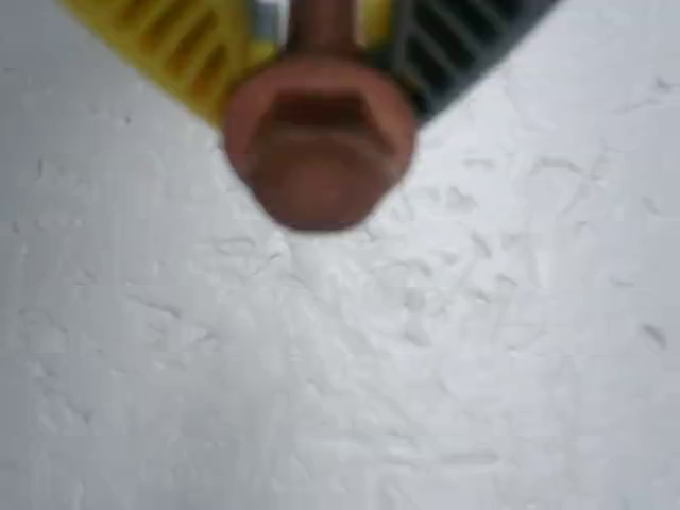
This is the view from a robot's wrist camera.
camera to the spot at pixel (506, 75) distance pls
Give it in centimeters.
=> 21.5 centimeters
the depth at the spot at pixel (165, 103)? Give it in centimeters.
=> 22.9 centimeters
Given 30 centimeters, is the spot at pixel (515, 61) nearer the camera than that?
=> yes
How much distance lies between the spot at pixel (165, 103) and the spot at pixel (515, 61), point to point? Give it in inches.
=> 6.4 inches
